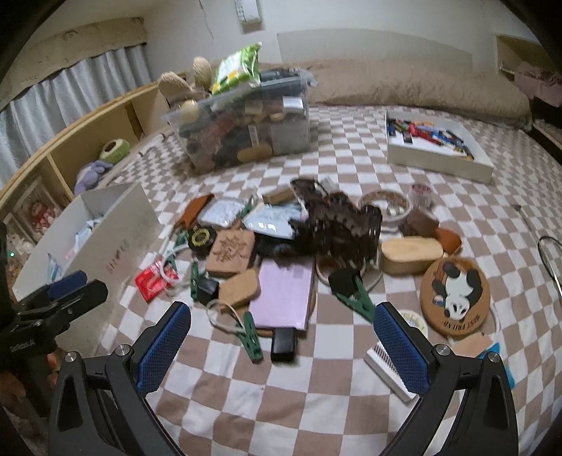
The spot at x=335, y=97 closer than the spot at x=307, y=391? (yes/no) Answer: No.
Of the two, the panda coaster near x=455, y=295 and the spot at x=325, y=142, which one is farther back? Answer: The more distant is the spot at x=325, y=142.
farther from camera: the spot at x=205, y=237 or the spot at x=138, y=162? Answer: Probably the spot at x=138, y=162.
What's the as-the-crow-flies distance from the spot at x=325, y=142 to the panda coaster near x=455, y=295? Roughly is fine. Answer: approx 40 centimeters
Looking at this photo, what's the depth of the spot at x=130, y=316? Roughly is fine. Answer: I'd estimate 20 centimeters.
